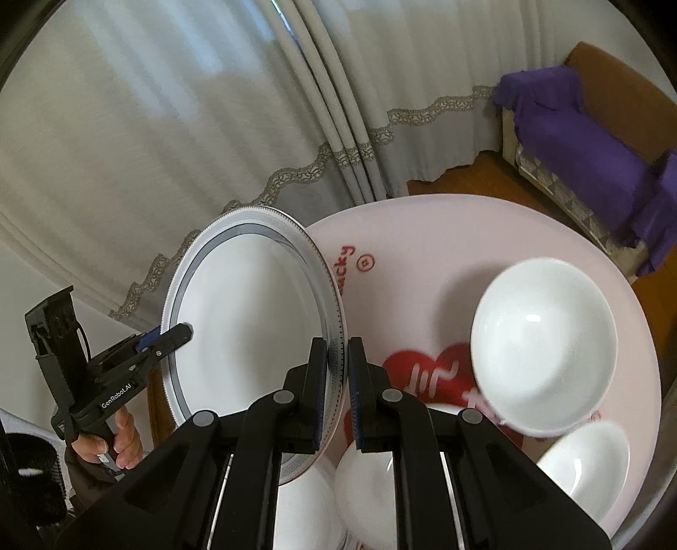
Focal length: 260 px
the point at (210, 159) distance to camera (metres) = 0.661
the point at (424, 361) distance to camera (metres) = 0.176
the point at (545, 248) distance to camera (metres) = 0.176
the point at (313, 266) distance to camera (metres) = 0.128
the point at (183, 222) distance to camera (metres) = 0.771
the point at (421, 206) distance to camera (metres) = 0.247
